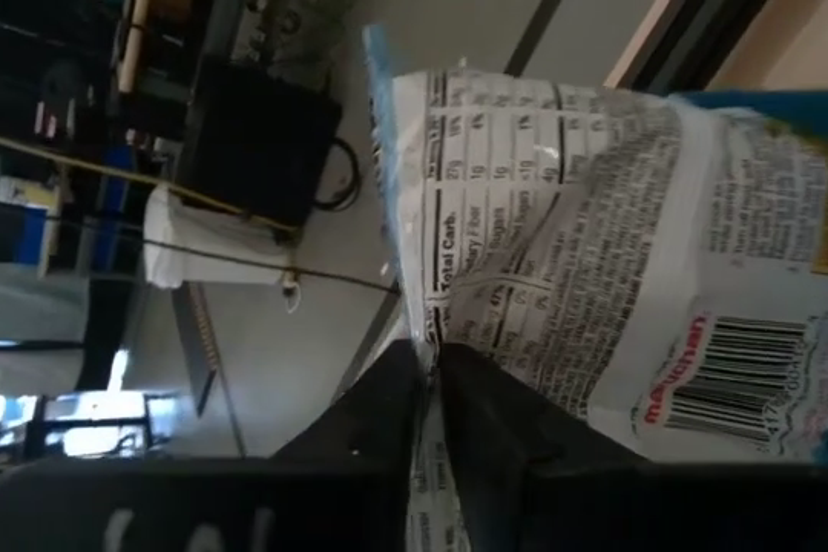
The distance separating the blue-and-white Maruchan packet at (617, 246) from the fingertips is 5 centimeters.
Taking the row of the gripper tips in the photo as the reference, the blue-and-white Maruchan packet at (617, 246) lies above it.
